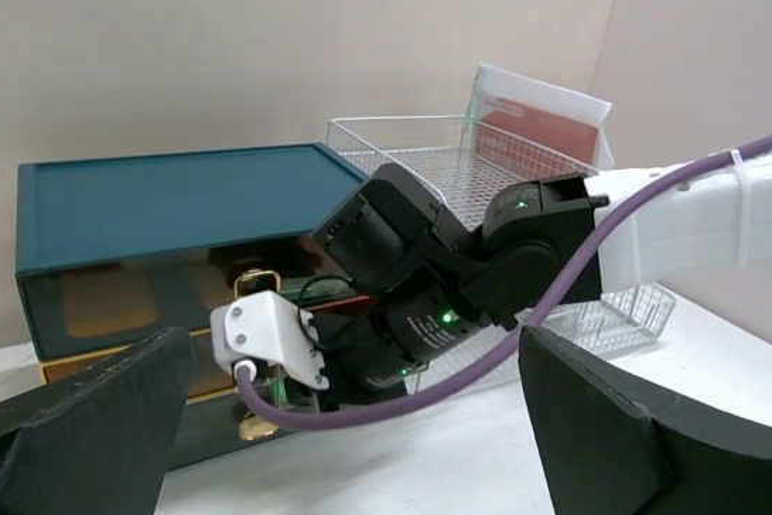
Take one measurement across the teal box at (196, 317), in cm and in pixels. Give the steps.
Physical size ≈ 31.1 cm
Edge pixels: (185, 153), (206, 457)
Size in the image = √((206 − 185)² + (457 − 153)²) = 305 px
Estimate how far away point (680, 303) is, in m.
0.879
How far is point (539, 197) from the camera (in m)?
0.311
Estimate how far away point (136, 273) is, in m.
0.404
